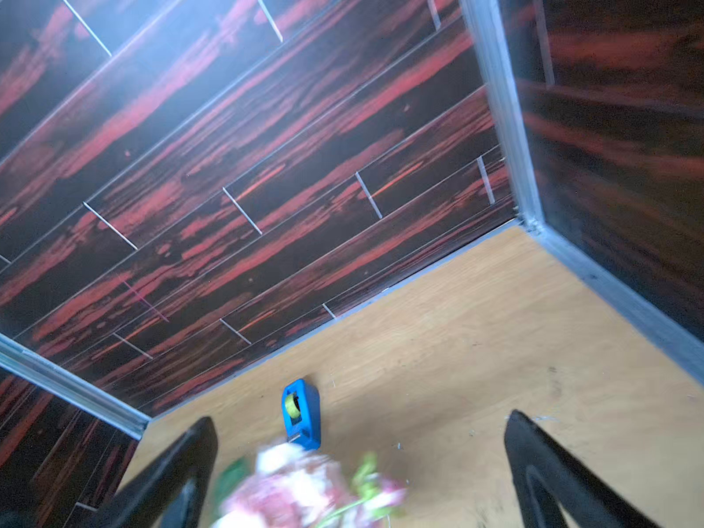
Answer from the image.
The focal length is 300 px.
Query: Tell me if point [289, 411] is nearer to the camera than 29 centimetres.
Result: No.
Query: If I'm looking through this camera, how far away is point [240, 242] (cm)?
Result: 62.2 centimetres.
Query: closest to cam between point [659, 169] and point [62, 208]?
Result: Point [659, 169].
